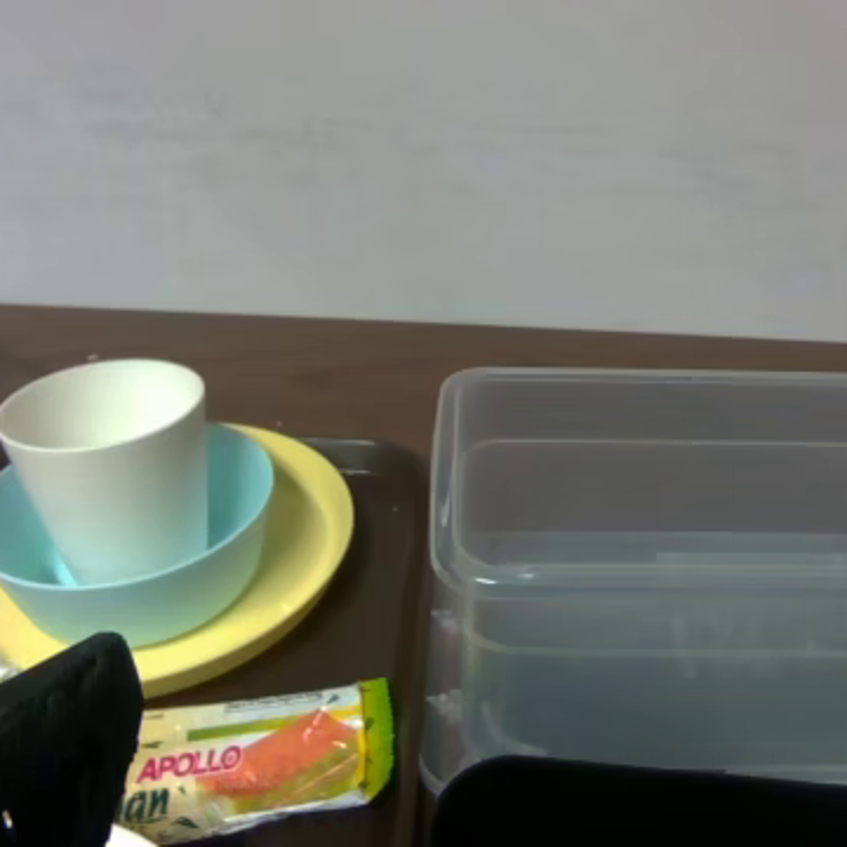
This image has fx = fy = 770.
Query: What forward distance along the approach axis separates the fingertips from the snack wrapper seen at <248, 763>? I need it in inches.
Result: around 4.5in
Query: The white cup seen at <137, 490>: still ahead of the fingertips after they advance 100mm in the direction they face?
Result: yes
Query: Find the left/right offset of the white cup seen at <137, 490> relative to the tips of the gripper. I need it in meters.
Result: 0.138m to the left
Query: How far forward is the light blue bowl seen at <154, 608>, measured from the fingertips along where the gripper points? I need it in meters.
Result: around 0.159m
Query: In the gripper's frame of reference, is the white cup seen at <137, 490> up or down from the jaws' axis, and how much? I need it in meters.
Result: 0.072m down
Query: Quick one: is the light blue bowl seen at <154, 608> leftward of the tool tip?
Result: yes
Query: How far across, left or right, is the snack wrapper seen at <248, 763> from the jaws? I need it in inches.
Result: 3.4in to the left
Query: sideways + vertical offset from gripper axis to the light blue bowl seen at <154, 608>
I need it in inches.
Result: 5.2in to the left, 4.4in down
